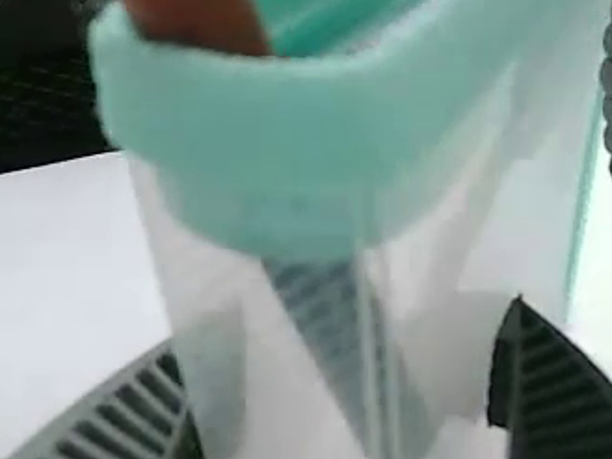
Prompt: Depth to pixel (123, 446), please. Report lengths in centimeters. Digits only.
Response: 10

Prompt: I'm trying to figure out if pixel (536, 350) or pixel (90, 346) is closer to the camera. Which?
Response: pixel (536, 350)

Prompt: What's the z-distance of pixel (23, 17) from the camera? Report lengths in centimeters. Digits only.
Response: 66

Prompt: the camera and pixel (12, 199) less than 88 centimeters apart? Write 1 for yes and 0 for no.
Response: 1

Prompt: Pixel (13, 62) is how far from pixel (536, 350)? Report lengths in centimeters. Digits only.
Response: 64

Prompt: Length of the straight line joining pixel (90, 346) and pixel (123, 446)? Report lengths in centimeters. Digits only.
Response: 25

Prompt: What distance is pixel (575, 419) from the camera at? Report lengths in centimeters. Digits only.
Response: 10

